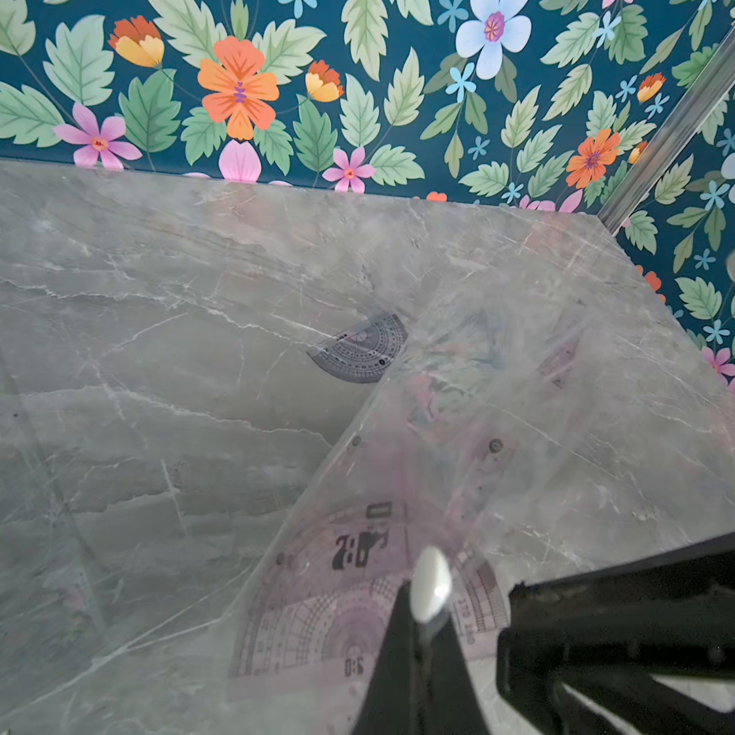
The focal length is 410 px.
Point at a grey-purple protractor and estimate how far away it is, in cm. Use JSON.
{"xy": [364, 350], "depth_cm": 36.7}
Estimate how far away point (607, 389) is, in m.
0.454
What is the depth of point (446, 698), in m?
0.063
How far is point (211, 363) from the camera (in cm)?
31.1
